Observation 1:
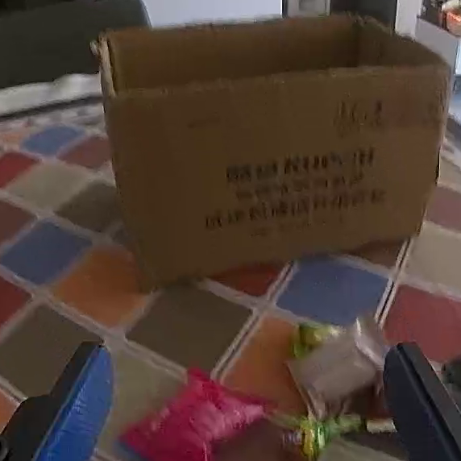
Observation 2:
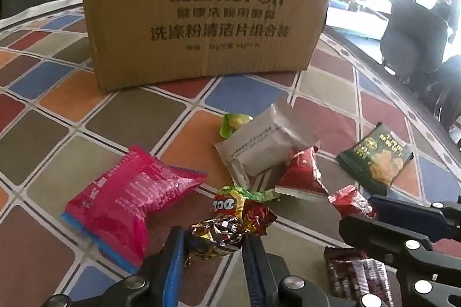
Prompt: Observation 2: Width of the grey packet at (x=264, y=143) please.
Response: 33 mm.

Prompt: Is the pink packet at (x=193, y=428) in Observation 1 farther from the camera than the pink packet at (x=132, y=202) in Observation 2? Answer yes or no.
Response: Yes.

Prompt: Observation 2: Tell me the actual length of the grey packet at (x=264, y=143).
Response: 58 mm.

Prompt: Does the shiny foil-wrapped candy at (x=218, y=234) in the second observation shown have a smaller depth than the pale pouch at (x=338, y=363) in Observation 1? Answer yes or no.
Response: Yes.

